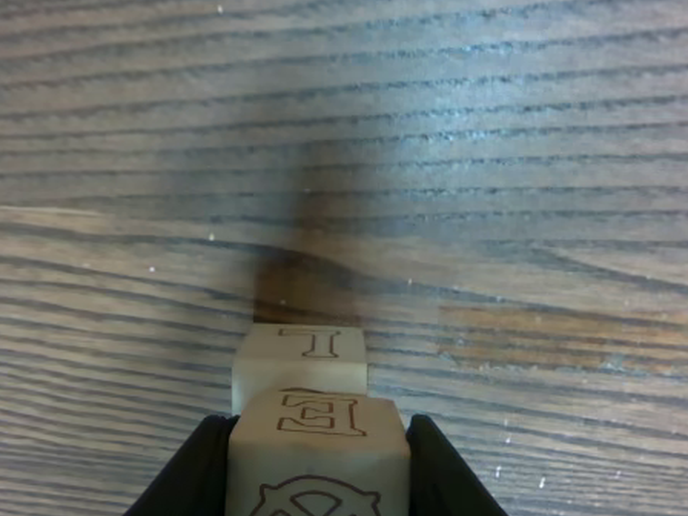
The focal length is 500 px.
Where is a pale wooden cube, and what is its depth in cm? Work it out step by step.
Location: (318, 450)
Opposite edges: (228, 467), (409, 467)
Size in the image = 409 - 228 = 181 px
Real size ≈ 2.8 cm
Depth = focal length × real size / size in the image = 500 × 2.8 / 181 = 7.7 cm
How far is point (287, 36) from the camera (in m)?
0.126
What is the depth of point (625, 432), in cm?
13.7
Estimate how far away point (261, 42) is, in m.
0.127
